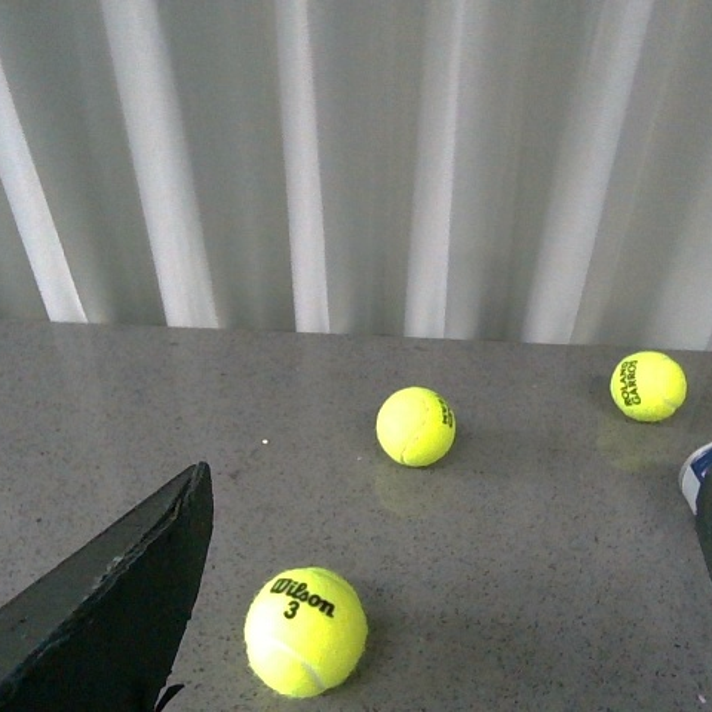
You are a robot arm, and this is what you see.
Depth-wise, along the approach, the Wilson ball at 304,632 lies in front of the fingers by 0.120 m.
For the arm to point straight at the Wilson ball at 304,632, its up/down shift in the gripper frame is 0.207 m down.
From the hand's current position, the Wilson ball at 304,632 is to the left.
